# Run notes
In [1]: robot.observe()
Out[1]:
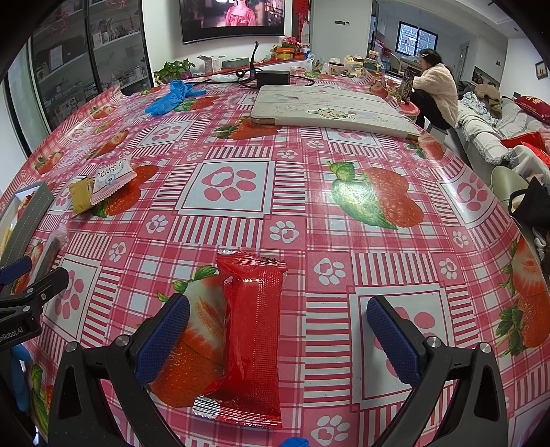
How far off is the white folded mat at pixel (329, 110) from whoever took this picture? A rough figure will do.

256 millimetres

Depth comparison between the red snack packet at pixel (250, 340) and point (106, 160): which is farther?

point (106, 160)

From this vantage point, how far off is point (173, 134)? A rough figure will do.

240 millimetres

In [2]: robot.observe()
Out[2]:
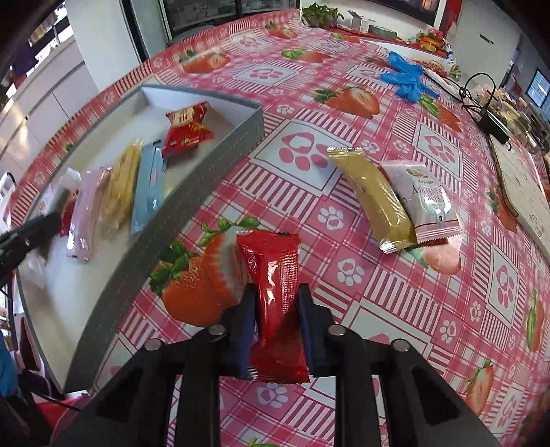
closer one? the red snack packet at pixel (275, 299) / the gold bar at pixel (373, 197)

the red snack packet

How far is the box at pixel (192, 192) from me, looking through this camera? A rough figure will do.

133 millimetres

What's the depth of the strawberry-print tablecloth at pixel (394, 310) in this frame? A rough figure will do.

121 millimetres

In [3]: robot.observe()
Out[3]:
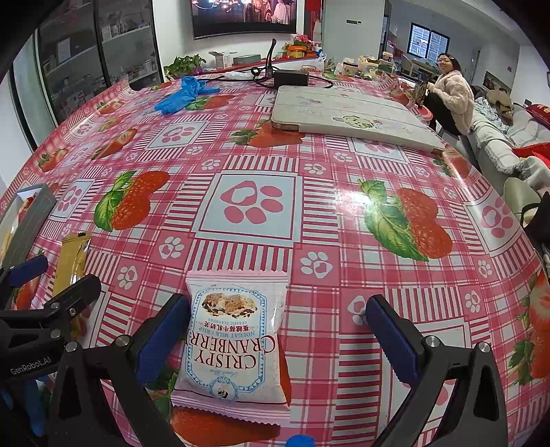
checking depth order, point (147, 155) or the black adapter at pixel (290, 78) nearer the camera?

point (147, 155)

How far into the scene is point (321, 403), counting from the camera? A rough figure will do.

81 millimetres

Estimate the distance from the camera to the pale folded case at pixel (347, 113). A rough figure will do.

245 millimetres

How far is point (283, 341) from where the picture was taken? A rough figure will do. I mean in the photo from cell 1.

101 millimetres

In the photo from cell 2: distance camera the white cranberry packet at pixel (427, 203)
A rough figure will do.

130 millimetres

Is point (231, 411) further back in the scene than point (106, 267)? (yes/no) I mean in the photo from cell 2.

no

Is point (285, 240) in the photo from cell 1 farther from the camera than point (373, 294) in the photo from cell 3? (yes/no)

yes

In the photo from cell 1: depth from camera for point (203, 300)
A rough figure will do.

114 millimetres

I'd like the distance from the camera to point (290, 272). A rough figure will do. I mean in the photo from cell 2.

115 millimetres

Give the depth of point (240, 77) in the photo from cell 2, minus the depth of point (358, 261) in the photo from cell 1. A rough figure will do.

105 millimetres

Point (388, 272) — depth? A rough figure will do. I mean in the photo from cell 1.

124 millimetres

